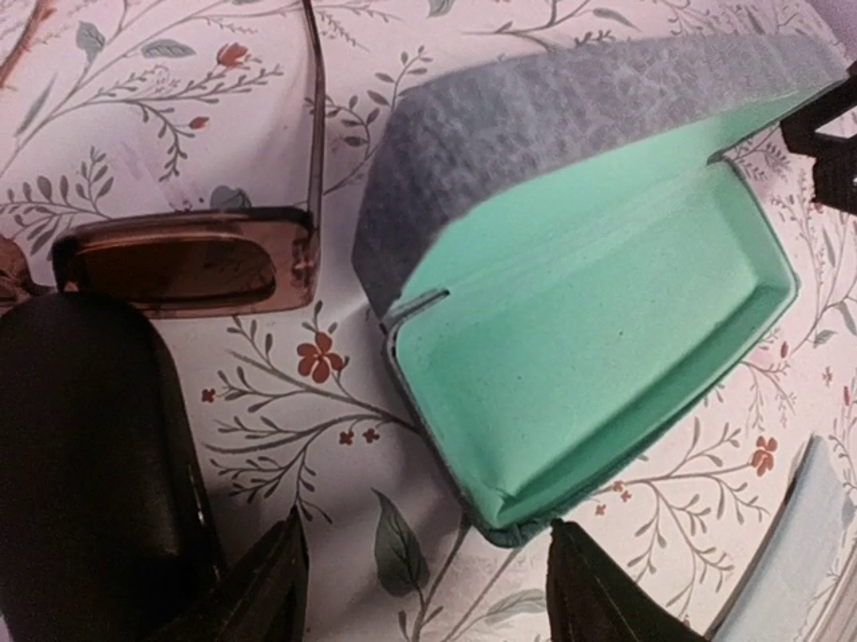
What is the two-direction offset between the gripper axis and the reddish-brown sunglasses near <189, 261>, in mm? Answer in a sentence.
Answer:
The alignment correction needed for the reddish-brown sunglasses near <189, 261> in the gripper frame is 50 mm left and 60 mm up.
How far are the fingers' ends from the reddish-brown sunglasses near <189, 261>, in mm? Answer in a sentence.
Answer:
The distance from the fingertips to the reddish-brown sunglasses near <189, 261> is 80 mm.
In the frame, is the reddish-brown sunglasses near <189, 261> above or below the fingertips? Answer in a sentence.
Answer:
In the frame, the reddish-brown sunglasses near <189, 261> is above the fingertips.
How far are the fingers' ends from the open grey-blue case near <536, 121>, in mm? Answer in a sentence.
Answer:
The distance from the fingertips to the open grey-blue case near <536, 121> is 88 mm.
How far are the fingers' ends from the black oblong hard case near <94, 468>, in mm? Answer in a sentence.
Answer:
The distance from the fingertips to the black oblong hard case near <94, 468> is 74 mm.
